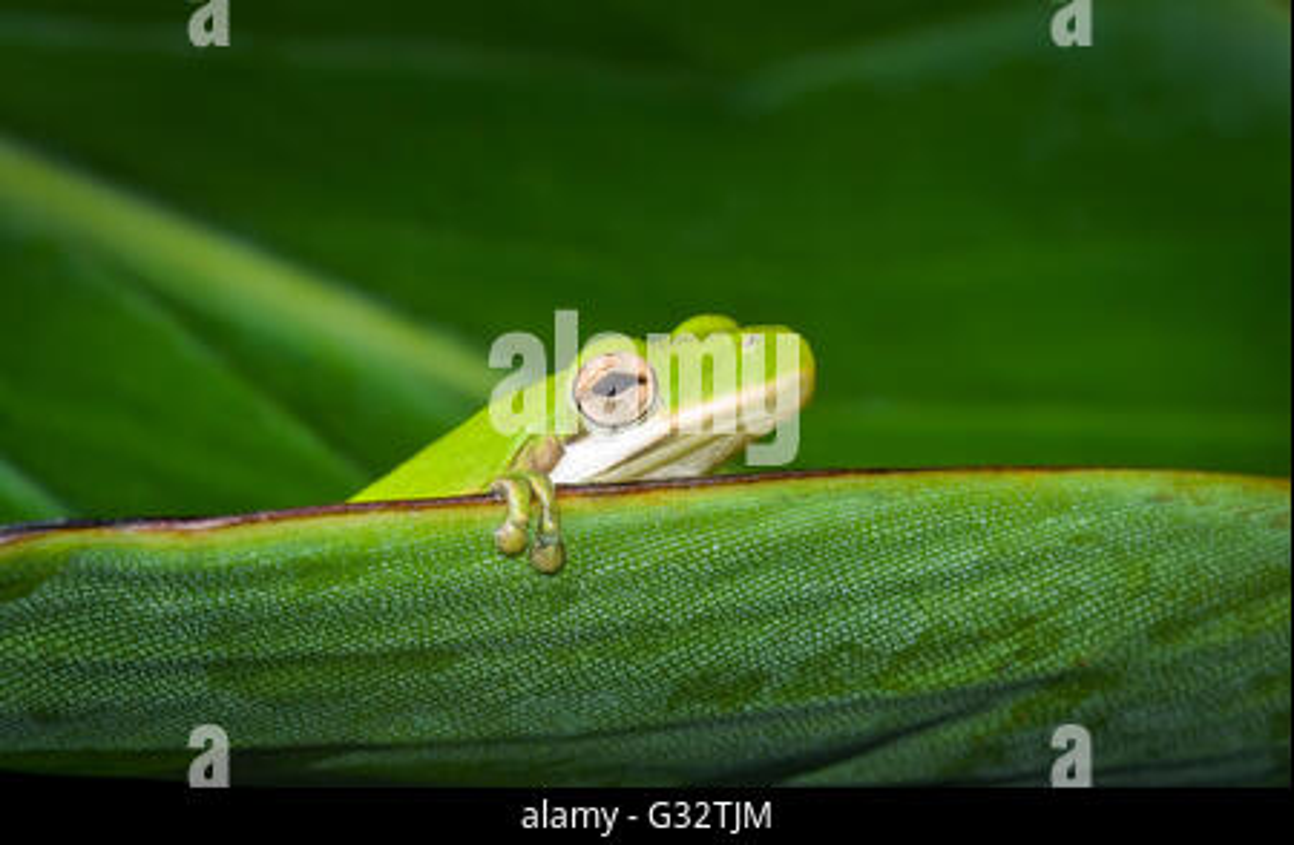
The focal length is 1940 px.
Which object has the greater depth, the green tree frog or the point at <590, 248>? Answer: I think the point at <590, 248>.
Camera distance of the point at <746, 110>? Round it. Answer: 15 cm or so.
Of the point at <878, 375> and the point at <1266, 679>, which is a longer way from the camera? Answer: Farther: the point at <878, 375>
